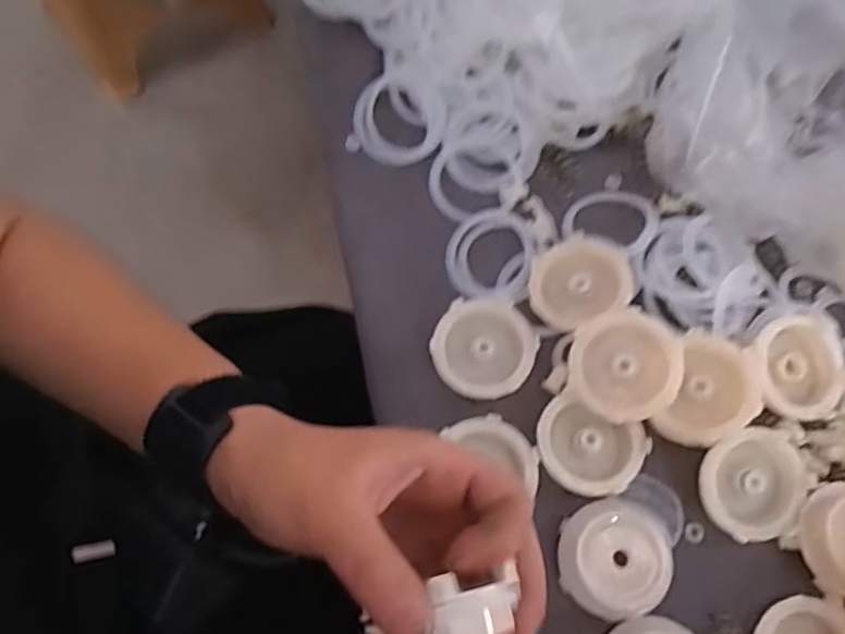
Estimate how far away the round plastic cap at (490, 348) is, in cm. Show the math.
Edge pixels: (428, 347), (539, 347)
Real span ≈ 6.0 cm
Apparent span = 539 − 428 = 111 px
Focal length ≈ 650 px
Depth = focal length × real span / apparent span = 650 × 6.0 / 111 = 35.1 cm
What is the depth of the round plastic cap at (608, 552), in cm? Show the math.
Edge pixels: (615, 497), (615, 622)
Real span ≈ 6.1 cm
Apparent span = 622 − 497 = 125 px
Depth = focal length × real span / apparent span = 650 × 6.1 / 125 = 31.7 cm
